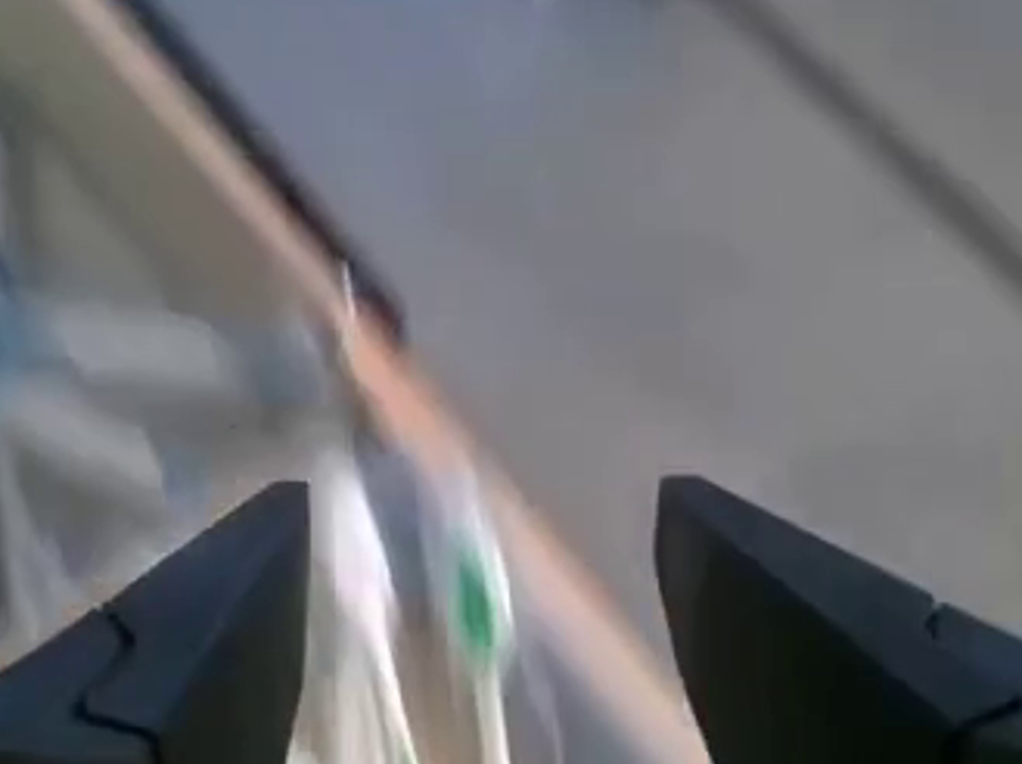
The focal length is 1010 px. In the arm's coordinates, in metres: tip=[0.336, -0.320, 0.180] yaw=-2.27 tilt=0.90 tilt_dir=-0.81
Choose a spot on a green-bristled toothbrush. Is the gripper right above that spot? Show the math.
Green-bristled toothbrush: at (479, 619)
Going straight down, the gripper lands at: (383, 698)
Error right in the image ≈ 0.018 m
Error up in the image ≈ 0.015 m
Image right, in the arm's axes = (cos(yaw), sin(yaw)) = (cos(-2.27), sin(-2.27)) = (-0.644, -0.765)
Image up, in the arm's axes = (-sin(yaw), cos(yaw)) = (0.765, -0.644)
Move = error right × image right + error up × image up = 0.018 × (-0.644, -0.765) + 0.015 × (0.765, -0.644) = (0.000, -0.023) m
Target = tip + move = (0.336, -0.320) + (0.000, -0.023) = (0.336, -0.343) m
Distance to move = √(0.000² + (-0.023)²) = 0.023 m
Lined up (within 0.02 m)? 0.023 ≥ 0.02, so no
